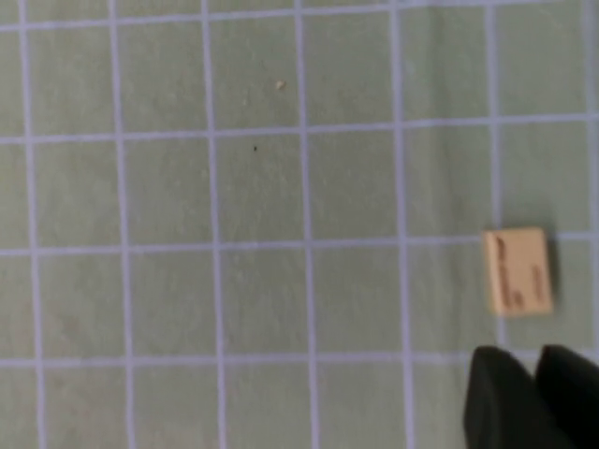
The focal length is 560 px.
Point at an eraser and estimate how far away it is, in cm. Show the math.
Pixel: (515, 252)
Edge pixels: (513, 228), (522, 314)
Apparent span = √((522 - 513)² + (314 - 228)²) = 86 px
True span ≈ 4.0 cm
Depth = focal length · true span / apparent span = 560 · 4.0 / 86 = 26.0 cm
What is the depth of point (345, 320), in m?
0.264
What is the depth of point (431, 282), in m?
0.260
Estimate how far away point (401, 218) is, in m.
0.260
